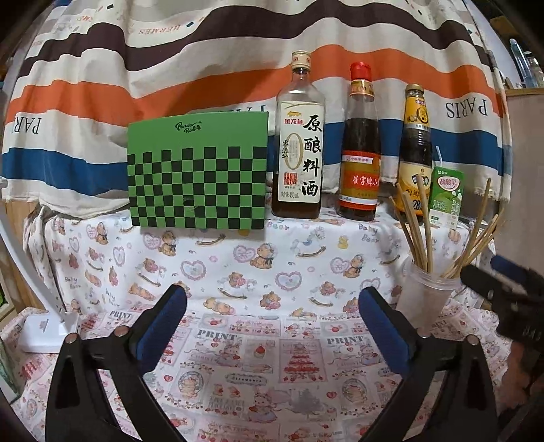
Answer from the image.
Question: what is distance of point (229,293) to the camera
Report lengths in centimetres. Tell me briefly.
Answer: 28.1 cm, roughly.

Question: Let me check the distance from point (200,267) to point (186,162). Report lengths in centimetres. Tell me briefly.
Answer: Straight line: 13.8 cm.

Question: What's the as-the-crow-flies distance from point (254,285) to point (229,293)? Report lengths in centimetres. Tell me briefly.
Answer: Looks like 3.8 cm.

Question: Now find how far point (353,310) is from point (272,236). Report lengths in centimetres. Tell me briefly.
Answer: I'd say 18.4 cm.

